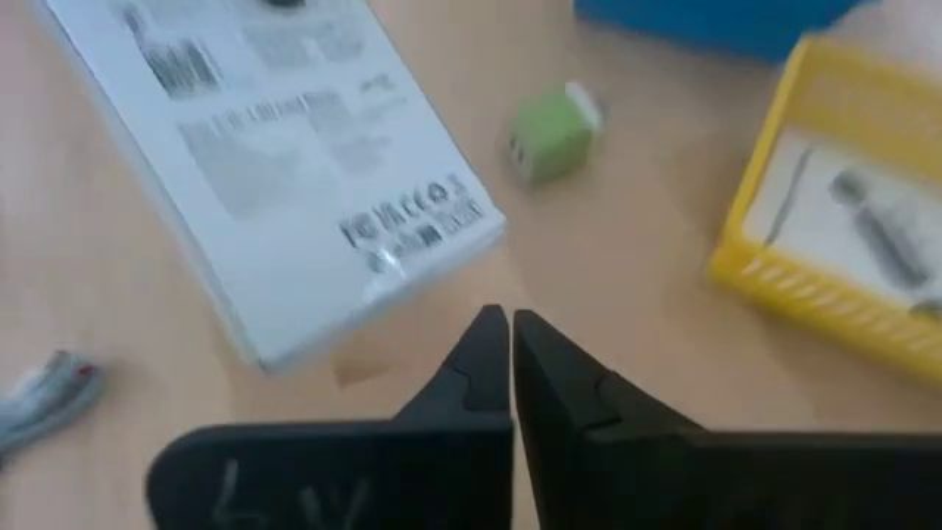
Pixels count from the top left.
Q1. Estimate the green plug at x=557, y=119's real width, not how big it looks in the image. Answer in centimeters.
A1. 4.6 cm

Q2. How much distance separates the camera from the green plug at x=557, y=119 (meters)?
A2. 0.227 m

